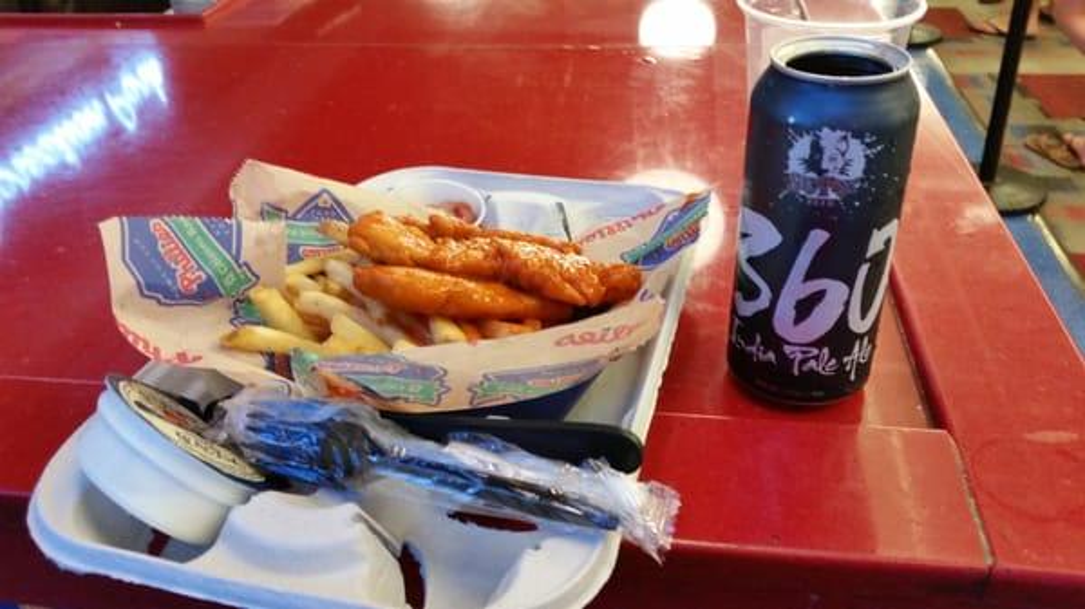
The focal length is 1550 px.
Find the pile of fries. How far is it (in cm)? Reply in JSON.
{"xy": [351, 313], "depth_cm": 70.5}
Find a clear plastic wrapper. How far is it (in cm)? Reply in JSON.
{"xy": [445, 468], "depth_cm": 63.9}
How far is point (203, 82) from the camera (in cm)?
117.7
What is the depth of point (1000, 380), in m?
0.741
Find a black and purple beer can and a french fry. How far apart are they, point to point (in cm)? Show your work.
Black and purple beer can: at (818, 214), depth ≈ 65.4 cm
French fry: at (266, 340), depth ≈ 69.4 cm
Difference in the image plane ≈ 24.6 cm
Depth difference = 69.4 - 65.4 = 4.0 cm
Total distance = √(difference in the image plane² + depth difference²) = √(24.6² + 4.0²) = 24.9 cm
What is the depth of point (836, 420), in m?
0.720
